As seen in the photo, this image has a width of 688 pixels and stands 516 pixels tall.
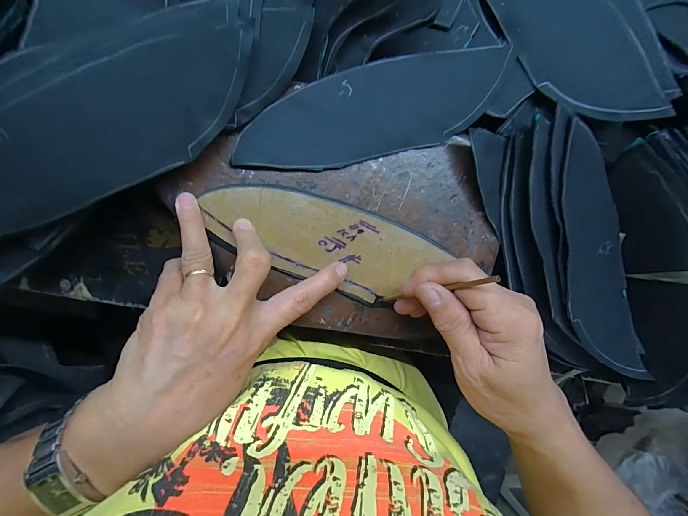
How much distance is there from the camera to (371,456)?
7.86 inches

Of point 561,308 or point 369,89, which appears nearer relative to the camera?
point 369,89

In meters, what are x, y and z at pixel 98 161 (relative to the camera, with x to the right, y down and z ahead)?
(-0.148, -0.058, 0.203)

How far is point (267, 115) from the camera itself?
0.775ft

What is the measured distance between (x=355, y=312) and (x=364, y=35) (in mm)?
204

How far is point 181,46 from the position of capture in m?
0.199

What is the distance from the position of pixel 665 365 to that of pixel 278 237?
337 mm

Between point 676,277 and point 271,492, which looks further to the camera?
point 676,277

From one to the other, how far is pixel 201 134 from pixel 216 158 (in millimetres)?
23

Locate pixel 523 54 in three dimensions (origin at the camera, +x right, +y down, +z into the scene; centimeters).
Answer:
(14.0, -16.0, 26.3)

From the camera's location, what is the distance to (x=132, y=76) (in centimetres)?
19.6

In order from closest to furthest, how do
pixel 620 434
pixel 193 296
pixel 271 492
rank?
pixel 271 492
pixel 193 296
pixel 620 434

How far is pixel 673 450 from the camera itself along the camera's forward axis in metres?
1.218

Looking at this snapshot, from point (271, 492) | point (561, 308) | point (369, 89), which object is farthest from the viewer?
point (561, 308)

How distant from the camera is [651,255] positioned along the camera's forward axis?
279 millimetres

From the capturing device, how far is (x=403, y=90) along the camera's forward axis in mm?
256

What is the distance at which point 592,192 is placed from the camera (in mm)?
274

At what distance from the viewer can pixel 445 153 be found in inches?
10.57

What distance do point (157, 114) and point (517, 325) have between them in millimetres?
249

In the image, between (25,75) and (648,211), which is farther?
(648,211)

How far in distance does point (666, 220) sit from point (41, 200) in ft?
1.435

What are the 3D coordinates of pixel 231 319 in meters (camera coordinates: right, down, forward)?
(-0.066, 0.036, 0.197)

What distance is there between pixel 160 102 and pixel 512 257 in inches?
11.10
